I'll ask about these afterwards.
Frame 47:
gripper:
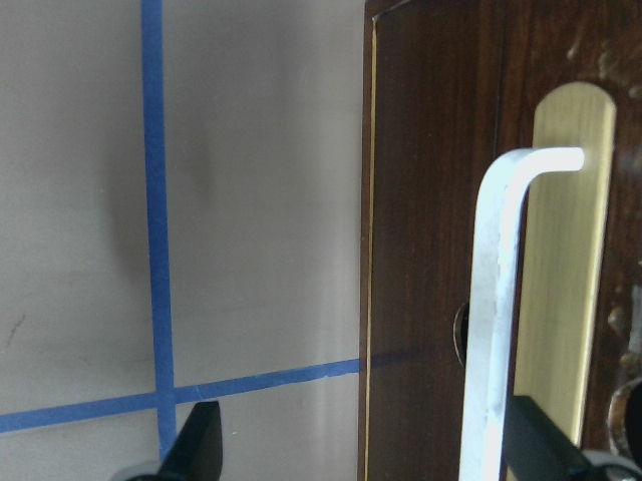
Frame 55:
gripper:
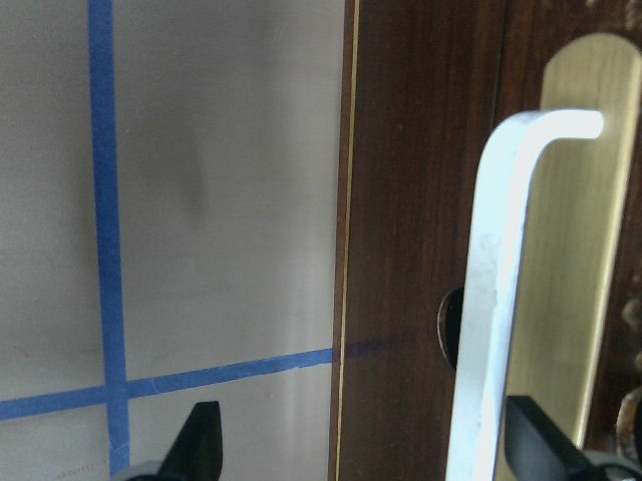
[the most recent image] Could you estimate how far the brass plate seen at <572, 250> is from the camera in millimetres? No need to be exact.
136 millimetres
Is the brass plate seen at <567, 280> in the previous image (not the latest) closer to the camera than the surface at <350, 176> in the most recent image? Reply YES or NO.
YES
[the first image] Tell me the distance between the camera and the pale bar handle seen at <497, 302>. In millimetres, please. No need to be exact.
148 millimetres
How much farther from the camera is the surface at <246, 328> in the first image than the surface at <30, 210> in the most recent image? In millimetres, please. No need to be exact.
75 millimetres
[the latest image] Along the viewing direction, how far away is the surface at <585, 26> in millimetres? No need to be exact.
134 millimetres
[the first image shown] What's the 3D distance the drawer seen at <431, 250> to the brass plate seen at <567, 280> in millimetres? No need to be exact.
85 millimetres
